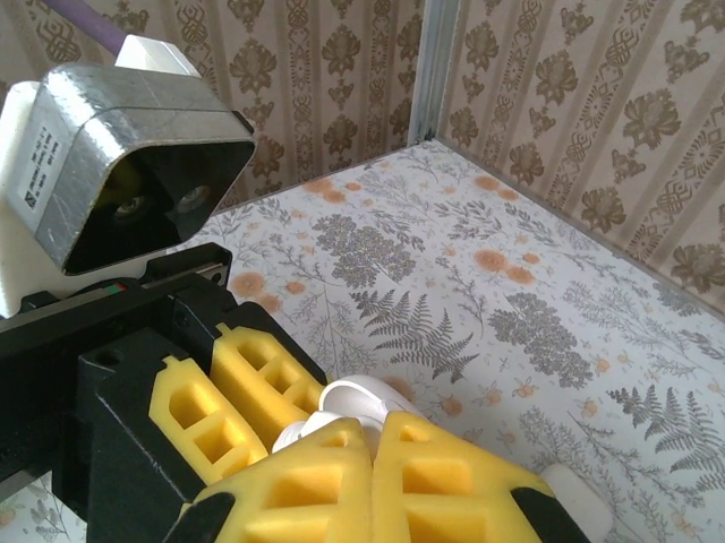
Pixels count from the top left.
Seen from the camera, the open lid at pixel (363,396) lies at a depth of 0.12 metres.
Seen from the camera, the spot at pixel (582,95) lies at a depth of 0.60 metres.
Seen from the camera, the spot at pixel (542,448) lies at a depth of 0.40 metres.
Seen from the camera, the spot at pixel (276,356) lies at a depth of 0.14 metres.
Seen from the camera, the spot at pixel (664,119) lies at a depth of 0.53 metres.
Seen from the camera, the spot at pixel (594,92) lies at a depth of 0.58 metres.
